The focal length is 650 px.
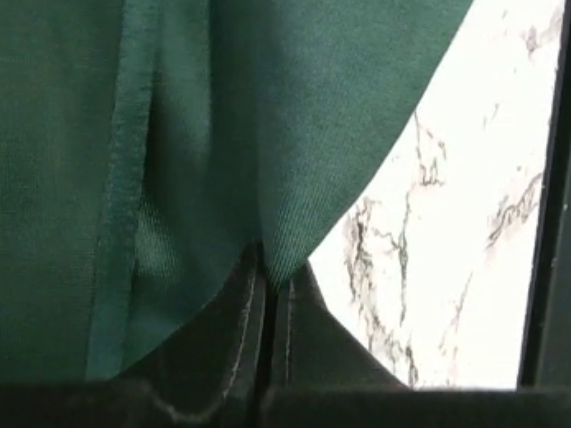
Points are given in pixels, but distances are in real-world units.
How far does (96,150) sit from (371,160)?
6.4 centimetres

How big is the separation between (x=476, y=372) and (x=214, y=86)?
176mm

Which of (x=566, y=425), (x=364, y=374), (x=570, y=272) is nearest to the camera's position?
(x=566, y=425)

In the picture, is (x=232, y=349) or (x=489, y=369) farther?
(x=489, y=369)

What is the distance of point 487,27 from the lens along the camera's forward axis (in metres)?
0.232

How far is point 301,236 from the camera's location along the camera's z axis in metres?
0.137

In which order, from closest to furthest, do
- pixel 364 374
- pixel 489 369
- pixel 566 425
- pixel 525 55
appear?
pixel 566 425, pixel 364 374, pixel 525 55, pixel 489 369

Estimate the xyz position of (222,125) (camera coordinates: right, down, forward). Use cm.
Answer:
(-1.4, -2.0, 14.9)

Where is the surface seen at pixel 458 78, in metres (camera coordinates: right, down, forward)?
(0.062, -0.049, 0.228)

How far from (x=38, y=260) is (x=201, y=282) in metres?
0.038

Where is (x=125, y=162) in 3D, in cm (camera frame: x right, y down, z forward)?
(-3.8, -1.2, 15.3)

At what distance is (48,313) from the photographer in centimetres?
15.1

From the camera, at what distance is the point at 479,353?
263mm

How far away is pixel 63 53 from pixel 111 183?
3.1 cm

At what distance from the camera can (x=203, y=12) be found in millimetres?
149

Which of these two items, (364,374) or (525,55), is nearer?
(364,374)

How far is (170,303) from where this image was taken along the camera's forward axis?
6.52 inches

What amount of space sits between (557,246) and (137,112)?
0.682 feet

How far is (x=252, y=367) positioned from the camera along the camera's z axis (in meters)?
0.085

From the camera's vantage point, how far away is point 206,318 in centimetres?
10.4

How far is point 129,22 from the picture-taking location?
0.480 feet

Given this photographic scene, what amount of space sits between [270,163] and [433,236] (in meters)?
0.114

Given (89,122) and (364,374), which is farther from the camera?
(89,122)
